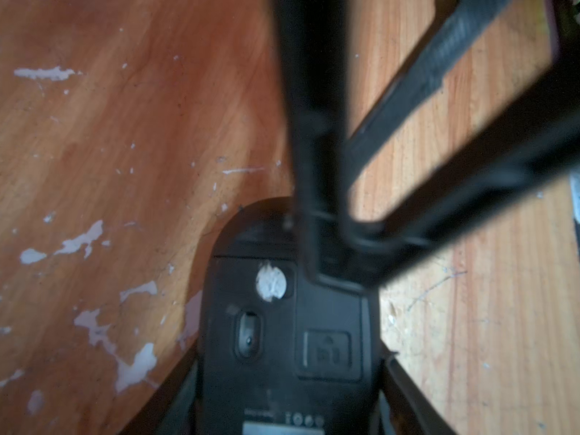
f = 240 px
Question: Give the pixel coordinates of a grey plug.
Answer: I can't find the grey plug in this picture.

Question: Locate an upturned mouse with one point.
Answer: 286,358

